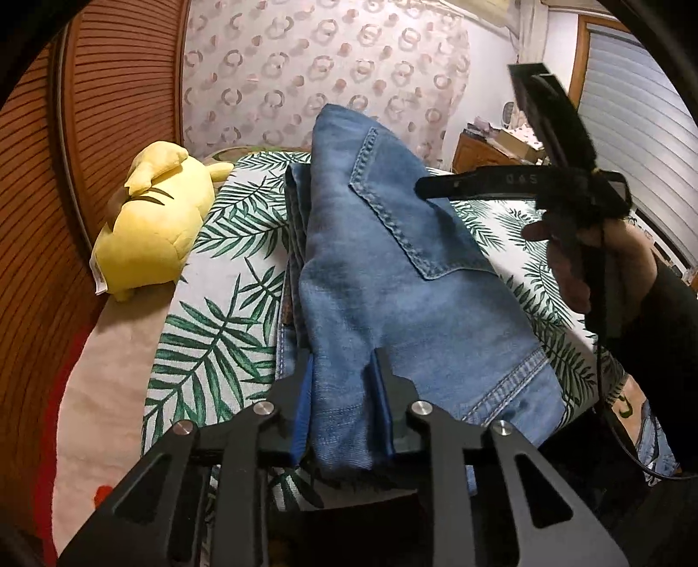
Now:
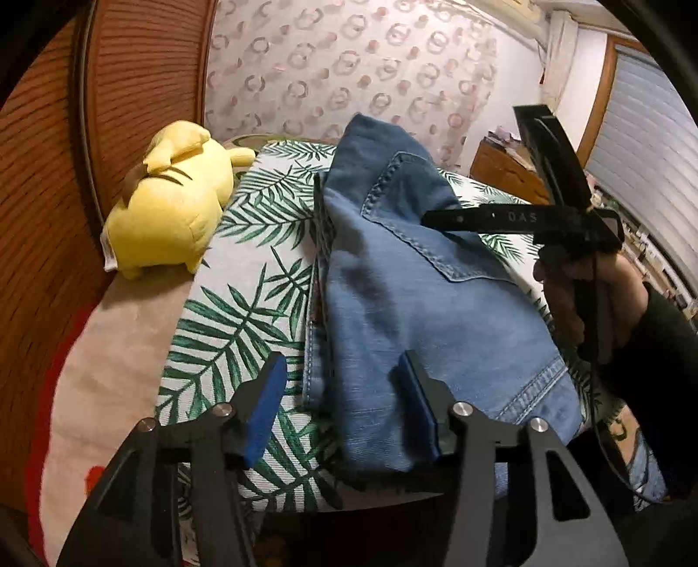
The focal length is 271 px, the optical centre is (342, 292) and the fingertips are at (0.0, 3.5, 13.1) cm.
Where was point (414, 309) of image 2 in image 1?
[386, 306]
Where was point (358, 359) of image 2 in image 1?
[331, 358]
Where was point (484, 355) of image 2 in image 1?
[457, 351]
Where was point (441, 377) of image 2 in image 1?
[411, 376]
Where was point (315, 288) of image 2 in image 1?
[287, 291]
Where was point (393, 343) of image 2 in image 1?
[364, 341]
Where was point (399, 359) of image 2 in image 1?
[369, 357]
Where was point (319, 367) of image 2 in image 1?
[291, 367]
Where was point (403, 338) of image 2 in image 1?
[374, 336]
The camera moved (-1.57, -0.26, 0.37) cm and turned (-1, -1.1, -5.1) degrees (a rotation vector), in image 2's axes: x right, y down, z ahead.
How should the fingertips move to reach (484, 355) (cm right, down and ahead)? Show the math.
Match in image 1: (457, 351)
Lens distortion: too large to triangulate
Depth ≈ 12.4 cm
Right of the camera ≈ 7.4 cm
Down from the camera ≈ 3.3 cm
Offset = (right, down, depth) - fingertips = (7.4, 3.3, 12.4) - (0.0, 3.5, 13.1) = (7.4, -0.2, -0.7) cm
Would closing now pinch that exact spot? no
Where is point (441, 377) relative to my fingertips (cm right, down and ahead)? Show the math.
Match in image 1: (411, 376)
Lens distortion: too large to triangulate
Depth ≈ 11.6 cm
Right of the camera ≈ 4.6 cm
Down from the camera ≈ 4.0 cm
Offset = (right, down, depth) - fingertips = (4.6, 4.0, 11.6) - (0.0, 3.5, 13.1) = (4.6, 0.5, -1.5) cm
Would closing now pinch that exact spot? maybe
